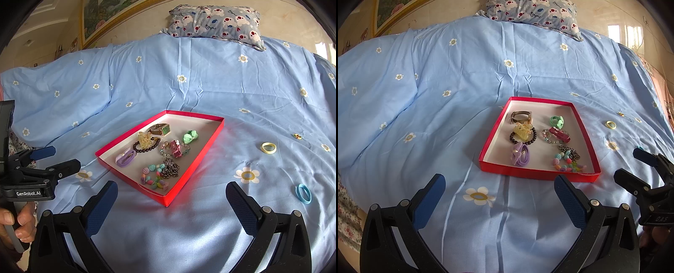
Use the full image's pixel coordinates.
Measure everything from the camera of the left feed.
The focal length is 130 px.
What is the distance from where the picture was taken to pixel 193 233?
0.360ft

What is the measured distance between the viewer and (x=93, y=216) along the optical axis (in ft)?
0.19

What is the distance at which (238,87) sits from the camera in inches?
18.54

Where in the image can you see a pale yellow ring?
(268, 147)

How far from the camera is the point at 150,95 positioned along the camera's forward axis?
25.57 inches

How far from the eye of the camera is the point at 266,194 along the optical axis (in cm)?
13.5

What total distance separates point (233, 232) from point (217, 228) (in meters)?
0.02

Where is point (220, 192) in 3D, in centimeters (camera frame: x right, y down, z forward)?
(7.4, 7.9, 16.1)

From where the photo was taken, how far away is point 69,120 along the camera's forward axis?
1.915 feet

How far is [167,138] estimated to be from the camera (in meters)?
0.34

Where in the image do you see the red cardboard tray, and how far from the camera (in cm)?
[195,164], 21.2 cm

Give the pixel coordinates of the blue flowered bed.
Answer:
[189, 88]

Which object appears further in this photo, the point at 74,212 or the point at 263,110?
the point at 263,110

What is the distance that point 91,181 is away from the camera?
8.84 inches

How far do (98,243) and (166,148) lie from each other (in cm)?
23.1

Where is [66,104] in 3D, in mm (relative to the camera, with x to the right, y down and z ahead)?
(-628, -207, 607)

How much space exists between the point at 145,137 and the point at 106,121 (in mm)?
366

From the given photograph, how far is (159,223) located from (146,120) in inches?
11.98

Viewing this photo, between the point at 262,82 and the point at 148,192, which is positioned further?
the point at 262,82

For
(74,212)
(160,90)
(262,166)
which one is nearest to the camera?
(74,212)
